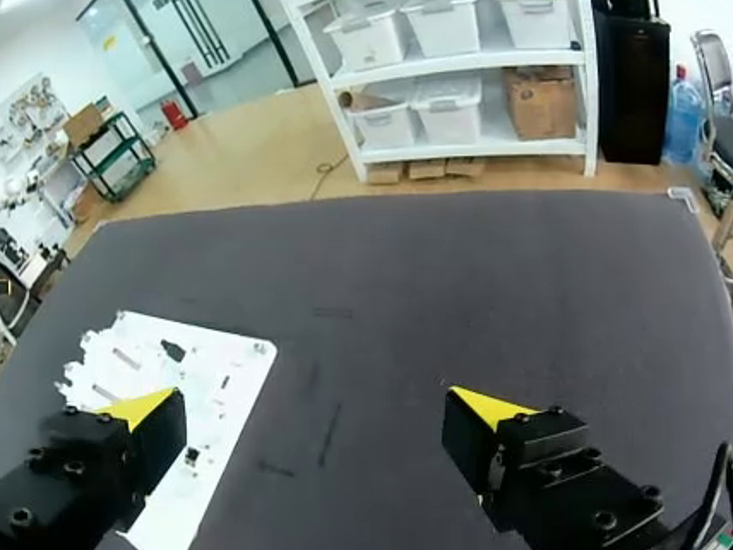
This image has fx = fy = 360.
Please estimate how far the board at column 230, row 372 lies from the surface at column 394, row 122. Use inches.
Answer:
53.0 inches
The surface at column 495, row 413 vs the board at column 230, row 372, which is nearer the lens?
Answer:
The surface at column 495, row 413
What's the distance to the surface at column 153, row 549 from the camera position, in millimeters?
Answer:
221 millimeters
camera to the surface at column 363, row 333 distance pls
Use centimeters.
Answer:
33.4 centimeters
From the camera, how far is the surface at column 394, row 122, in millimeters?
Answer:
1417 millimeters
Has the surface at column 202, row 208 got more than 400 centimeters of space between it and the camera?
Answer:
Nope
